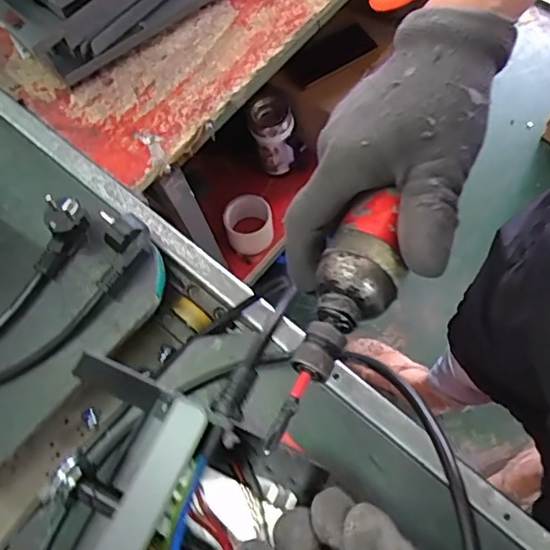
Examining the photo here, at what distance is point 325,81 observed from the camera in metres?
0.990

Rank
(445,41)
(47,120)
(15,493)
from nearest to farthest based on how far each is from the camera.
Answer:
(445,41), (15,493), (47,120)

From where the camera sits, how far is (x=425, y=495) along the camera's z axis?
424mm

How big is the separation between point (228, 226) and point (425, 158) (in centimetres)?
80.8

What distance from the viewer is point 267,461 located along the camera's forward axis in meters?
0.291

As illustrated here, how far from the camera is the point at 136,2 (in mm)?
577

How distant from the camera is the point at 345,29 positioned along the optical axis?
97.2 centimetres

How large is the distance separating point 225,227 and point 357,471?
0.673 meters

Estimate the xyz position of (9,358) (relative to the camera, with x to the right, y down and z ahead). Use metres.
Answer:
(-0.228, 0.071, 0.491)

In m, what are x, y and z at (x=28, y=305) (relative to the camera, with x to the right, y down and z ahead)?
(-0.219, 0.027, 0.508)

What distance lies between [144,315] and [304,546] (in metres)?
0.323

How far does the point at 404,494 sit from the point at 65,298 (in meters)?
0.335

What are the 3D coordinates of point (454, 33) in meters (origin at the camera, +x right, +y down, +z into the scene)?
(0.081, -0.110, 0.249)

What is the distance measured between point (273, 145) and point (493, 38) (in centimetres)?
77.3

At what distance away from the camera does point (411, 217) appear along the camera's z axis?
24.3cm

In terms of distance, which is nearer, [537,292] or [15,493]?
[537,292]

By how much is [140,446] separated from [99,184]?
0.260m

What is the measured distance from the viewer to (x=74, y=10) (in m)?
0.533

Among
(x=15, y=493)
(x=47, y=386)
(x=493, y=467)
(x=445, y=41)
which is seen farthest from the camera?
(x=493, y=467)

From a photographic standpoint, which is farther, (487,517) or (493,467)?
(493,467)

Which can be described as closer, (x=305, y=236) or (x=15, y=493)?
(x=305, y=236)

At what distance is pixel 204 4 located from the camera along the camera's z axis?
0.626m

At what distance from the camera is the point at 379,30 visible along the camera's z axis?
1019 millimetres
